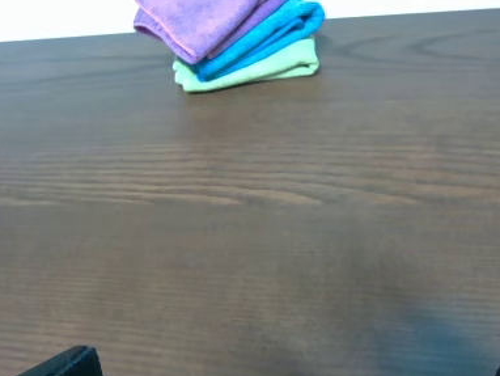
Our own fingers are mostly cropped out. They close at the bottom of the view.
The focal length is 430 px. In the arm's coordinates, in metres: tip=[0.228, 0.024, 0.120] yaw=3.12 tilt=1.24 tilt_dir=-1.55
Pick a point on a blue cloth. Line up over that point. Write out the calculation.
Blue cloth: at (297, 17)
Spot straight below the gripper: below the picture
Error right in the picture: about -0.007 m
Error up in the picture: about 0.418 m
Picture right, in the arm's axes = (cos(yaw), sin(yaw)) = (cos(3.12), sin(3.12)) = (-1.000, 0.022)
Picture up, in the arm's axes = (-sin(yaw), cos(yaw)) = (-0.022, -1.000)
Move = error right * picture right + error up * picture up = -0.007 * (-1.000, 0.022) + 0.418 * (-0.022, -1.000) = (-0.002, -0.418) m
Goal = tip + move = (0.228, 0.024) + (-0.002, -0.418) = (0.226, -0.394) m
Length of the move = sqrt((-0.002)^2 + (-0.418)^2) = 0.418 m
Lined up before the move (within 0.02 m)? 0.418 >= 0.02, so no
